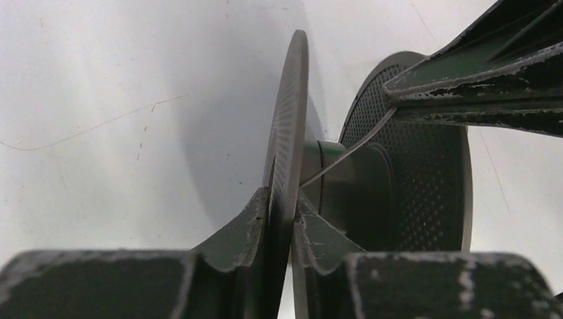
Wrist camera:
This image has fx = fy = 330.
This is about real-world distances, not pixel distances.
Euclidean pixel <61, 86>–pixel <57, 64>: 21 mm.
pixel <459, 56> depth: 118 mm.
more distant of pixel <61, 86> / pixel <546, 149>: Pixel <546, 149>.
